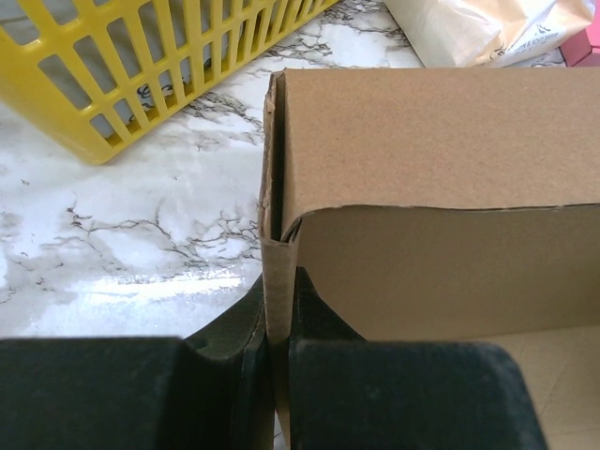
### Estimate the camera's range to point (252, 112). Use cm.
That's 26.9 centimetres.

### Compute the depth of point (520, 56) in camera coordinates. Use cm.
29.7 centimetres or so.

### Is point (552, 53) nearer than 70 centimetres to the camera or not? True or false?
true

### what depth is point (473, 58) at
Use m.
It's roughly 0.265 metres from the lens.

